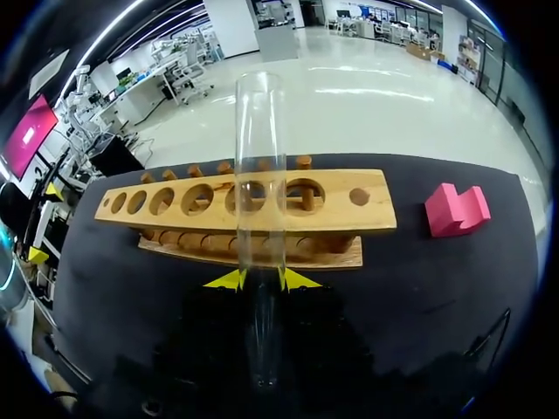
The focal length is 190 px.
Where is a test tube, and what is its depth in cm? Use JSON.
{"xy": [255, 181], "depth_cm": 8.4}
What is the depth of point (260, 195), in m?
0.083
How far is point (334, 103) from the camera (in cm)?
166.0
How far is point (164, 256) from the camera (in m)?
0.178
